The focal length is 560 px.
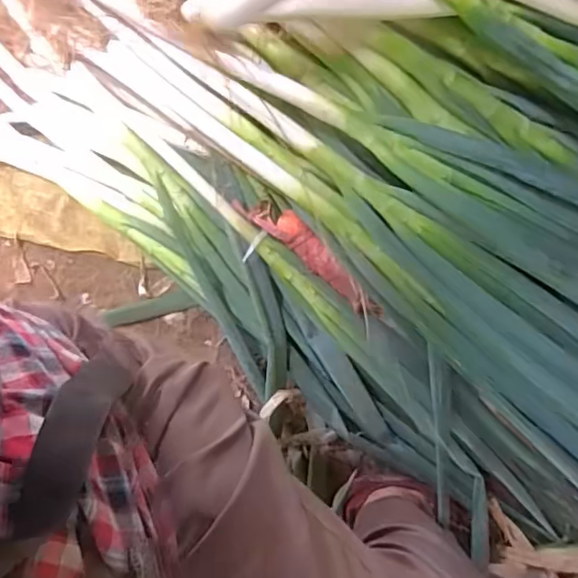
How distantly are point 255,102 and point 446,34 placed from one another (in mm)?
210

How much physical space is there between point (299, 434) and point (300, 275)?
208 mm

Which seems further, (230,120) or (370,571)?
(230,120)

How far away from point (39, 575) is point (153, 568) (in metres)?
0.074

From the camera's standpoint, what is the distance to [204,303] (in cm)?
77.3

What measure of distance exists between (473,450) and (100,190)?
61.4 centimetres

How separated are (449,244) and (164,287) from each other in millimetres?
404

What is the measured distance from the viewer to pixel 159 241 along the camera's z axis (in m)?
0.771

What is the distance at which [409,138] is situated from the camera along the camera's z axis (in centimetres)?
57.6

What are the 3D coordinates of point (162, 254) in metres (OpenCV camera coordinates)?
(-0.175, -0.048, 0.777)

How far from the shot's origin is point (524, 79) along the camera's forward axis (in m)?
0.568

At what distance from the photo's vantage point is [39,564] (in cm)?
25.0

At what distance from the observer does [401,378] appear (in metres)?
0.674

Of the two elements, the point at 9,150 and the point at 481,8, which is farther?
the point at 9,150

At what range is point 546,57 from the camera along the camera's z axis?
547 mm

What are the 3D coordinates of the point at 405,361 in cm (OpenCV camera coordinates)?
(13.9, 8.6, 67.1)

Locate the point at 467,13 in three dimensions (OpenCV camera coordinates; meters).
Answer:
(0.170, -0.261, 0.532)

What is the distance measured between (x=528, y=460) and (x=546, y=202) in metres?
0.301

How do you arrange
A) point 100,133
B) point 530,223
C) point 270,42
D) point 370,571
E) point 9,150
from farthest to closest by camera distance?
1. point 9,150
2. point 100,133
3. point 270,42
4. point 530,223
5. point 370,571

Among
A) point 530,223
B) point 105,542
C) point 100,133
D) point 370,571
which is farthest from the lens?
point 100,133

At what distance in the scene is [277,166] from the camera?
0.638 metres

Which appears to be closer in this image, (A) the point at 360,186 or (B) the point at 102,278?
(A) the point at 360,186

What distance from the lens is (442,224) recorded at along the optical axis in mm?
589
